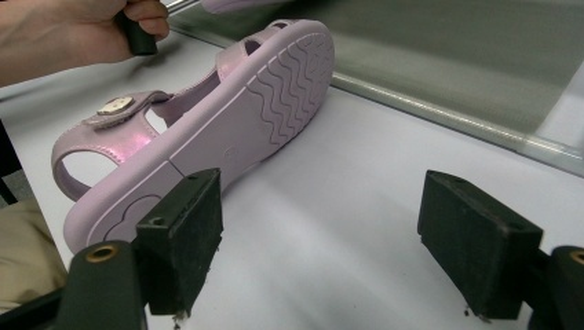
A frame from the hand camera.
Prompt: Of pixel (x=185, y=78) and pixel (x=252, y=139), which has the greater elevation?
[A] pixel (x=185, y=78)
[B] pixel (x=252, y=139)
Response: B

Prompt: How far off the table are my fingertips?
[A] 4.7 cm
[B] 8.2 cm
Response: A

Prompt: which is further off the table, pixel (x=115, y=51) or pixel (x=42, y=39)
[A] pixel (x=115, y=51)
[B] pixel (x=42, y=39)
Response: B

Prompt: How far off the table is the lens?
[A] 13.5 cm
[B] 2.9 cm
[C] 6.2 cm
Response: A

